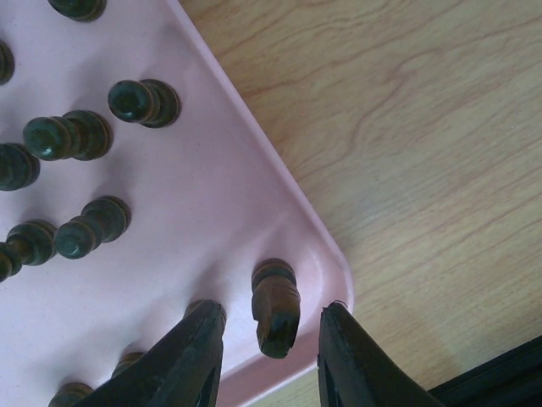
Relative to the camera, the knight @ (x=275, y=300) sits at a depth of 0.097 m.
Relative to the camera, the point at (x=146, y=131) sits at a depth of 0.112 m.
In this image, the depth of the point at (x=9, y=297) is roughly 0.125 m.
